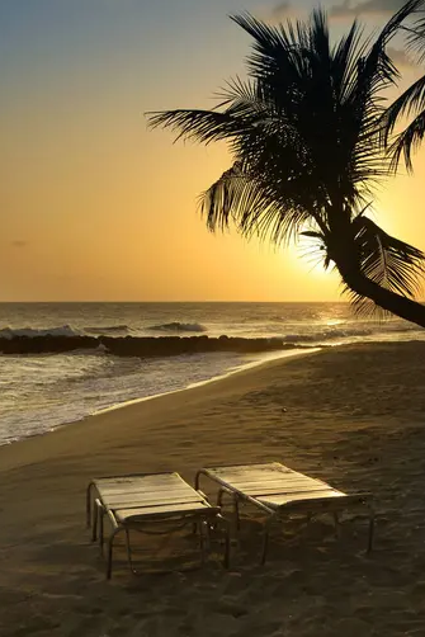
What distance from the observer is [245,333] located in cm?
6355

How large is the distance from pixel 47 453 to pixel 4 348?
1458 inches

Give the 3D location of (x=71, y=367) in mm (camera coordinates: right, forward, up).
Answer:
(-6573, 32335, -2273)

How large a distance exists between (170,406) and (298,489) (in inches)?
378

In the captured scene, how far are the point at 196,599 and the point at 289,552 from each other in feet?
4.02

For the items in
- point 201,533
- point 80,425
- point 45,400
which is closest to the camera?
point 201,533

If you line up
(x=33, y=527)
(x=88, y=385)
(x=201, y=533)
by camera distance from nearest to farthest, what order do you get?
(x=201, y=533), (x=33, y=527), (x=88, y=385)

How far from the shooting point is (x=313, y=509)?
5.75 m

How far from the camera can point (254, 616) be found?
4.82 m

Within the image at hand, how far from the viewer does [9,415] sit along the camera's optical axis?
1634 cm

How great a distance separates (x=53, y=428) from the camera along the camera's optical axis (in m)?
13.9

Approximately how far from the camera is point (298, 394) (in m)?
16.2

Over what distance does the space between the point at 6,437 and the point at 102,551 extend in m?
7.76

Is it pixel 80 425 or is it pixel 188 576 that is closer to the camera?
pixel 188 576

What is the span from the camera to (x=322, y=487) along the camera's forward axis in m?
6.18

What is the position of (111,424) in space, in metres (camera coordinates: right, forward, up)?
(-2.02, 13.83, -2.11)

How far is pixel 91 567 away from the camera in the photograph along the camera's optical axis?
577 cm

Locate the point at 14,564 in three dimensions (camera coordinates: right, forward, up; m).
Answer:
(-1.69, 5.98, -2.10)

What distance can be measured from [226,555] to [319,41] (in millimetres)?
4311

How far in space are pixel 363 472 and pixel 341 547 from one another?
2.73 meters

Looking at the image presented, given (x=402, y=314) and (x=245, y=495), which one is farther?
(x=245, y=495)

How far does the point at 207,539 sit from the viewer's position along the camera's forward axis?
601cm
